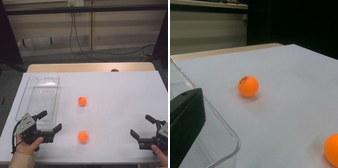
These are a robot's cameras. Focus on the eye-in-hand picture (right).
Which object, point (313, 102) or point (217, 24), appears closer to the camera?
point (313, 102)

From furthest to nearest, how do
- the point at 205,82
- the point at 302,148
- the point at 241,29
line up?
the point at 241,29, the point at 205,82, the point at 302,148

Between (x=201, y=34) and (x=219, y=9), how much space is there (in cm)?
31.0

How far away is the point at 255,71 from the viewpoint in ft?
1.335

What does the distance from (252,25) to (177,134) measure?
5.004ft

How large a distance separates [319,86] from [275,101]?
0.142 meters

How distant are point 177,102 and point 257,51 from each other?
500 mm

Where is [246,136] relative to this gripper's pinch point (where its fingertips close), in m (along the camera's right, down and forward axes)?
(-0.025, 0.067, 0.101)

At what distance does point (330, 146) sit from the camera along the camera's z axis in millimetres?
180

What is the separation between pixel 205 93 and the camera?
0.295 meters

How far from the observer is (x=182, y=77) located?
0.189m

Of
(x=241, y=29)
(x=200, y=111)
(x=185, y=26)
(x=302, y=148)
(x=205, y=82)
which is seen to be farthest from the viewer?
(x=241, y=29)

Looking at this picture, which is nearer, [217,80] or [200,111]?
[200,111]

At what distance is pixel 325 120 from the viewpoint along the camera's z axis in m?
0.260

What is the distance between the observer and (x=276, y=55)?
535mm

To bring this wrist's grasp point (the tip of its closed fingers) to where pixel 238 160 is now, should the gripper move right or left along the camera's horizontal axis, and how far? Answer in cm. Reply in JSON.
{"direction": "left", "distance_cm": 3.3}

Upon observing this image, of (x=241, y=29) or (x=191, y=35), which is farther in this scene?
(x=241, y=29)

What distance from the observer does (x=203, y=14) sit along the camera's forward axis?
1.479 metres

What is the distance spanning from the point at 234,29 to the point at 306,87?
1583 mm

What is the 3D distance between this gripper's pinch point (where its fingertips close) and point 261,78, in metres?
0.261

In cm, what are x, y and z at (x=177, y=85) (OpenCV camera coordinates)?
(-10.8, 0.1, 21.9)

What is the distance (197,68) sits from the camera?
0.380m

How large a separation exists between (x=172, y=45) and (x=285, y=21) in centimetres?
103.2

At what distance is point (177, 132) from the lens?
0.212 feet

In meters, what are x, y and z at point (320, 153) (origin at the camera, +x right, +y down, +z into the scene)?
(0.090, 0.094, 0.201)

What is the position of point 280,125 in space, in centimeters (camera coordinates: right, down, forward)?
(4.3, 6.6, 24.0)

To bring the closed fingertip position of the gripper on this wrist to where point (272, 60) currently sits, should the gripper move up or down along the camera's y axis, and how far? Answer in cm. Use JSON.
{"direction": "up", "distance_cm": 8.3}
